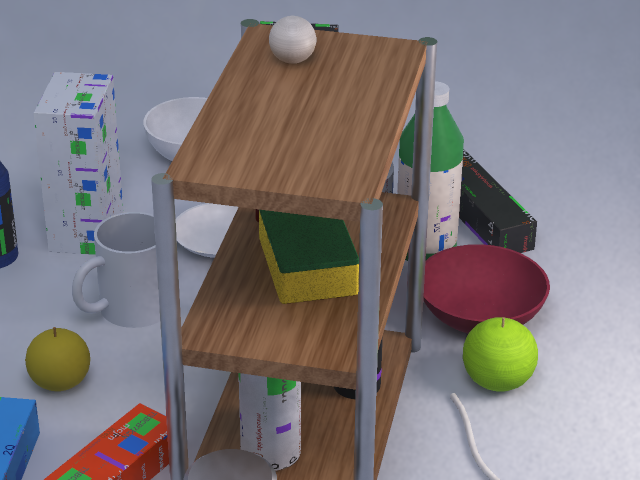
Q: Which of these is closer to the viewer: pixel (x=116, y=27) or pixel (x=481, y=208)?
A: pixel (x=481, y=208)
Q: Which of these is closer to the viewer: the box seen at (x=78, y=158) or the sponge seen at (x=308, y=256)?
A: sponge
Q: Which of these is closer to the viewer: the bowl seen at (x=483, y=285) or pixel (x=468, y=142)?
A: bowl seen at (x=483, y=285)
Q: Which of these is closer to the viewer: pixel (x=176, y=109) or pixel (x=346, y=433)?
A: pixel (x=346, y=433)
